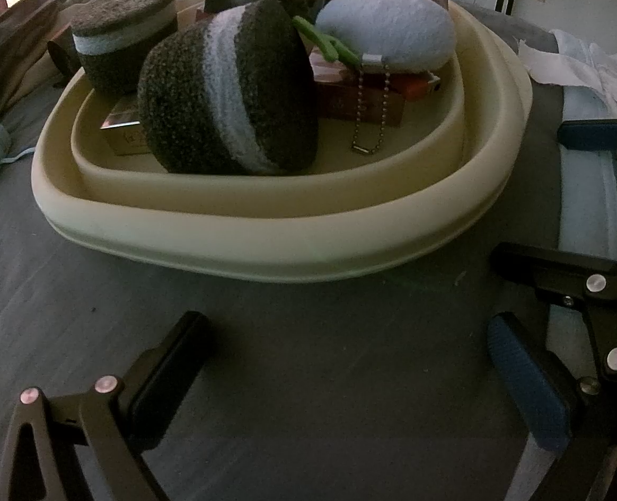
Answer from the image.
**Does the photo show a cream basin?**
yes

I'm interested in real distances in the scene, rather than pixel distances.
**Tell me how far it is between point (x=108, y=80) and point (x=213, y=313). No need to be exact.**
about 15 cm

